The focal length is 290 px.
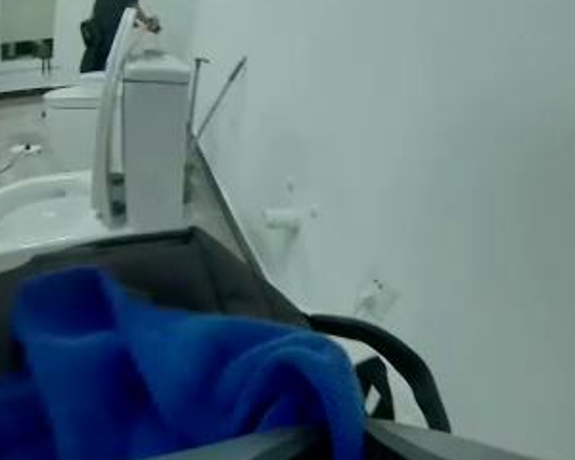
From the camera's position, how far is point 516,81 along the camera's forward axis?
282 millimetres

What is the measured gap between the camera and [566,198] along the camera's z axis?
0.236 meters

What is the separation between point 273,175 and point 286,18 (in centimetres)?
49.5

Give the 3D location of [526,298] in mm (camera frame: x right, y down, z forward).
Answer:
(297, 77, 279)

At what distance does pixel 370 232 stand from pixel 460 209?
0.646 feet

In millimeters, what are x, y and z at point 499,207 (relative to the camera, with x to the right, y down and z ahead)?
(270, -38, 315)

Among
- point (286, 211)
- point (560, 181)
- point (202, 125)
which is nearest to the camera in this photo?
point (560, 181)

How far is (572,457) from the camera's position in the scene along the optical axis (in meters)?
0.185

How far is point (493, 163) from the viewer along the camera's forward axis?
0.320m

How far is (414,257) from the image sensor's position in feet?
1.466

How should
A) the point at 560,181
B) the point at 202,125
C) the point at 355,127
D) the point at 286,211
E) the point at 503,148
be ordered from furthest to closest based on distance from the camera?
1. the point at 202,125
2. the point at 286,211
3. the point at 355,127
4. the point at 503,148
5. the point at 560,181

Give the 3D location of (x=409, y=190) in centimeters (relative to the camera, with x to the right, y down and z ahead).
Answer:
(19.9, -7.0, 45.5)

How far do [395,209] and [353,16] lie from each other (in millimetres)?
442

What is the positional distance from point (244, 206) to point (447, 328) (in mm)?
876

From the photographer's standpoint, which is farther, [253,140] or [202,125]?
[202,125]

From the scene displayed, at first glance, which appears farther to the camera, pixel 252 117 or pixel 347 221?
pixel 252 117

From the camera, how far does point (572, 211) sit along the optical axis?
9.05 inches

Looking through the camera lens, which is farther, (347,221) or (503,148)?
(347,221)

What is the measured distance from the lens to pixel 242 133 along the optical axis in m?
1.117

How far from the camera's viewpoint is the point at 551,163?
0.825 ft

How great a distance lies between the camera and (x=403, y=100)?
0.458 metres

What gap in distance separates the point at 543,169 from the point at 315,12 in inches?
27.32

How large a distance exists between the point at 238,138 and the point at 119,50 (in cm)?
70.4
